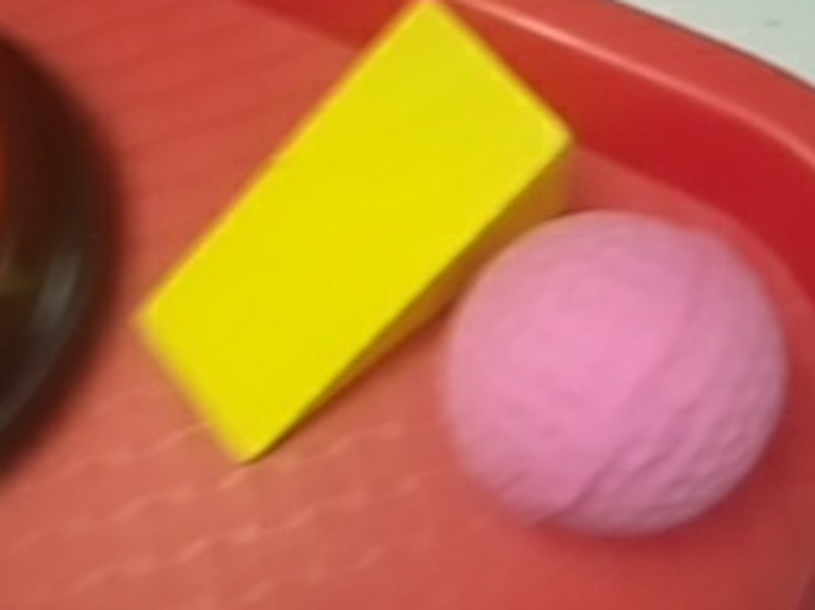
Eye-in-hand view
**What would you say the width of the yellow wedge block is?**
3.1 cm.

**The yellow wedge block is how far from the camera?**
14.2 cm.

**Tell me how wide the small knitted pink ball is.**
3.8 cm.

**how far away is the small knitted pink ball from the camera in this shot**
11.6 cm.

**Not the pixel distance, the real one: how far is the yellow wedge block @ column 425, row 158 from the small knitted pink ball @ column 617, row 348?**
4.2 cm.

**The yellow wedge block: how long?**
6.4 cm.

